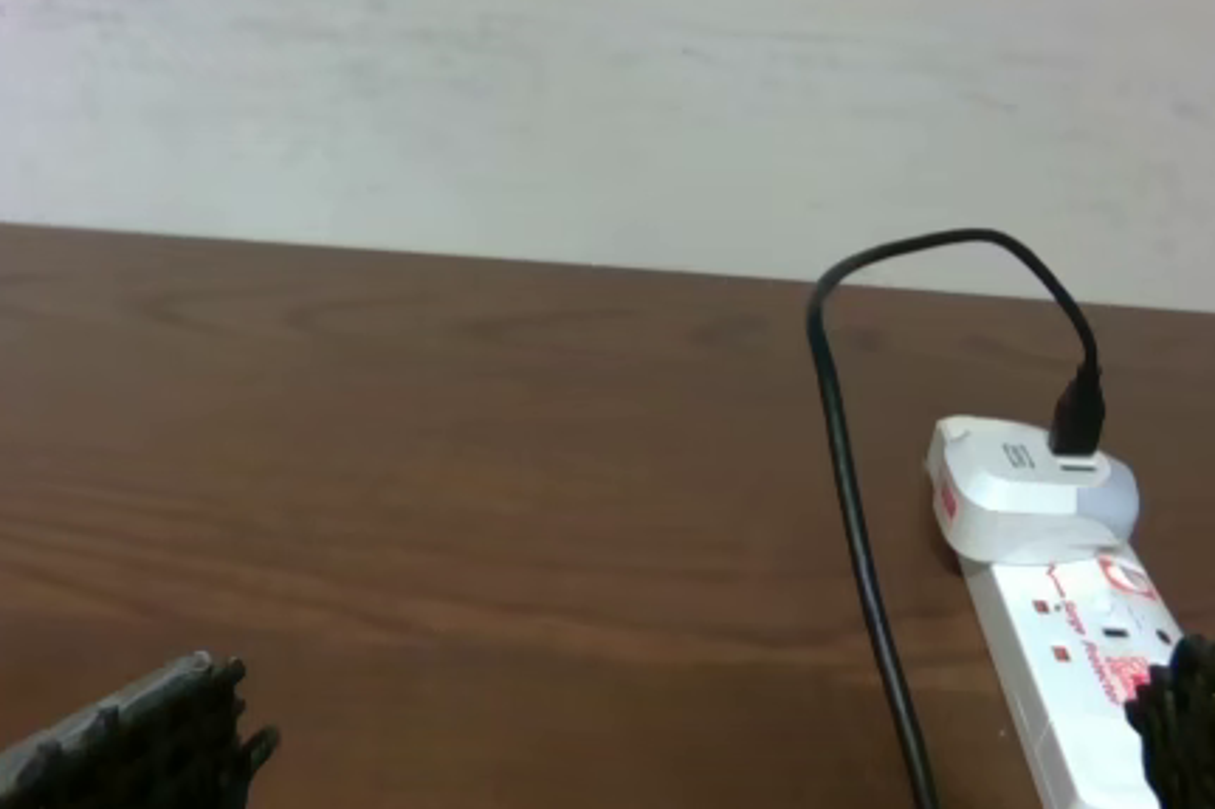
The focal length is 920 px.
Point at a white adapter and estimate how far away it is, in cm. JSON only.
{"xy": [1035, 508], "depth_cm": 32.9}
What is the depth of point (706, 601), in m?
0.340
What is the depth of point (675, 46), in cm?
53.8
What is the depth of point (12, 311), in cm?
51.3
